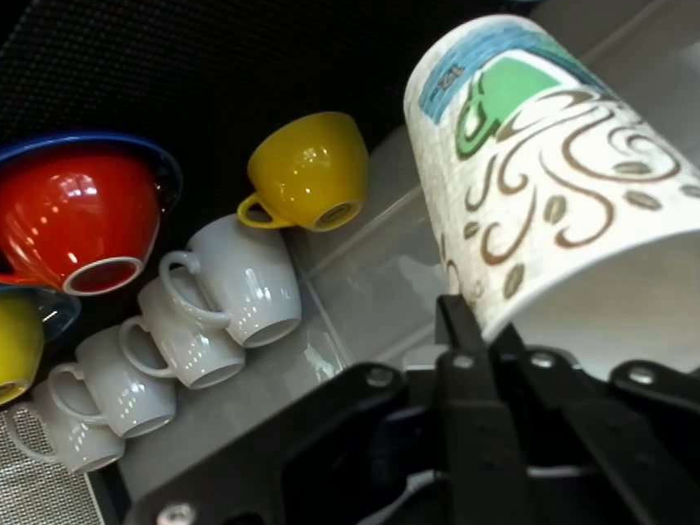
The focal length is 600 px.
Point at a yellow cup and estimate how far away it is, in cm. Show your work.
Position in the image: (310, 166)
Endpoints: (247, 167), (368, 174)
Size in the image = sqrt((368 - 247)^2 + (174 - 167)^2) = 121 px
Real size: about 8.9 cm
Distance from the camera = focal length * real size / size in the image = 600 * 8.9 / 121 = 44.1 cm
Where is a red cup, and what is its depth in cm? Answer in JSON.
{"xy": [71, 210], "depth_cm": 32.3}
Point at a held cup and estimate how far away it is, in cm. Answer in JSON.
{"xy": [573, 153], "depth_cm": 15.2}
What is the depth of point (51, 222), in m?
0.322
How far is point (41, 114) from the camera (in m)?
0.307
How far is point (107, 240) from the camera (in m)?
0.331
